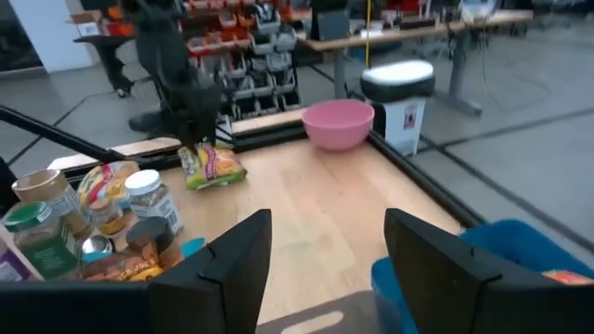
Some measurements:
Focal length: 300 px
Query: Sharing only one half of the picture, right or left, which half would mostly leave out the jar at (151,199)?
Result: Right
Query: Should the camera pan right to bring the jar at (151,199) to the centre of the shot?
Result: No
